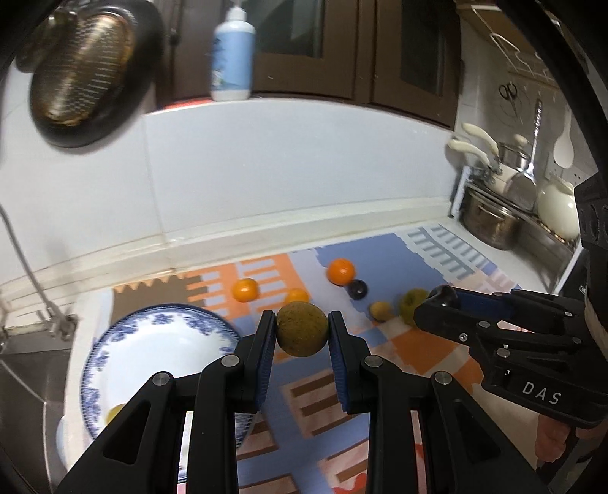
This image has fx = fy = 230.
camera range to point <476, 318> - 99 millimeters
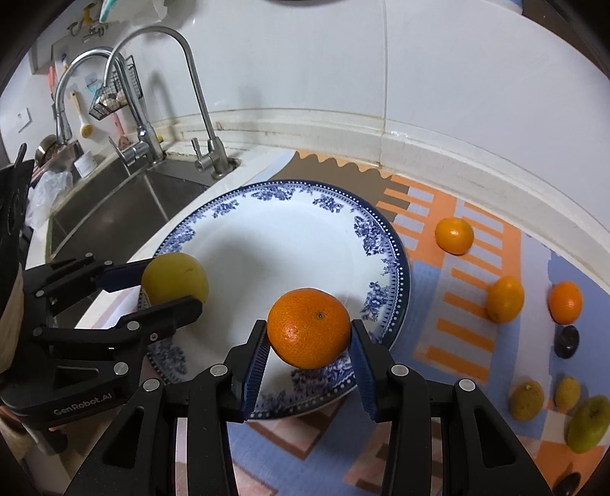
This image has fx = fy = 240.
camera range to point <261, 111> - 313 millimeters
